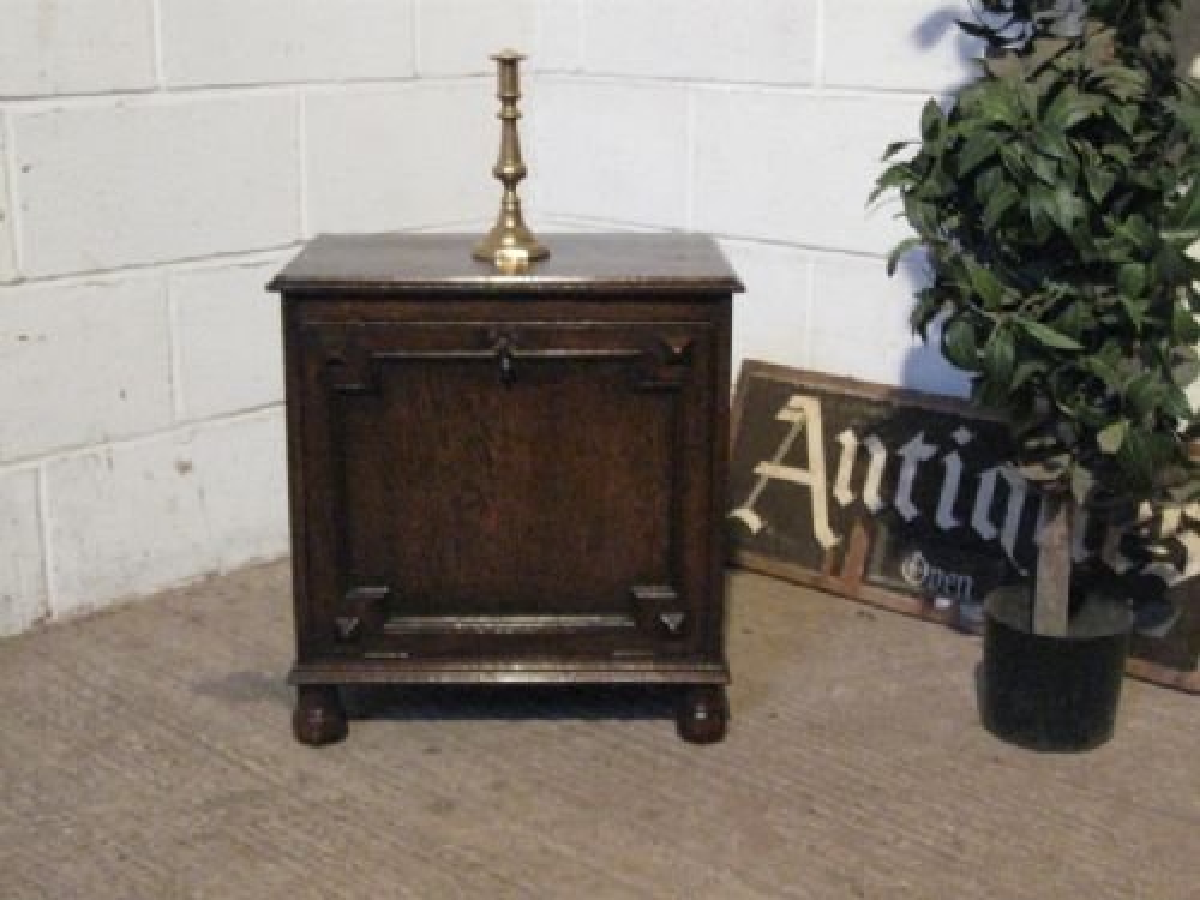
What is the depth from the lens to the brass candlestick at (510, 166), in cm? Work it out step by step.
Opposite edges: (521, 54), (500, 272)
Physical size across the line of sight ~ 27.0 cm
Size in pixels = sqrt((521 - 500)**2 + (272 - 54)**2) = 219 px
Focal length ~ 1660 px
Depth = focal length * physical size / size in pixels = 1660 * 27.0 / 219 = 204.7 cm
